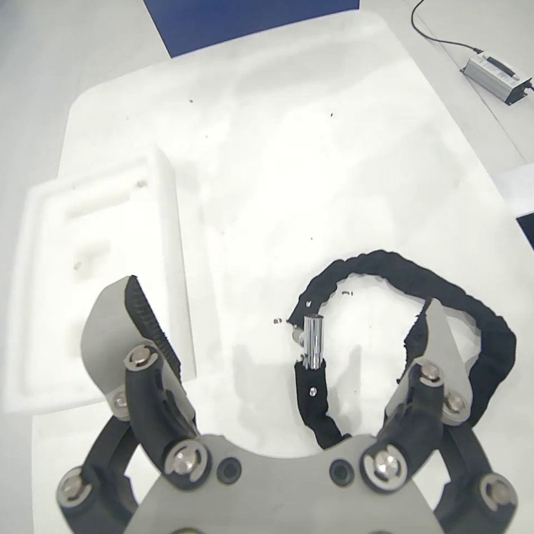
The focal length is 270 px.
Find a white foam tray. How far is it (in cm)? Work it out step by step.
Position in the image: (89, 231)
Edges: (11, 290), (184, 271)
Span in the image = √((184 − 11)² + (290 − 271)²) = 174 px
True span ≈ 20.7 cm
Distance = focal length × true span / span in the image = 270 × 20.7 / 174 = 32.1 cm
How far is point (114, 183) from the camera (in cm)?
34.5
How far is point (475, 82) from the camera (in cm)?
112.2
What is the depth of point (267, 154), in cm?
36.5
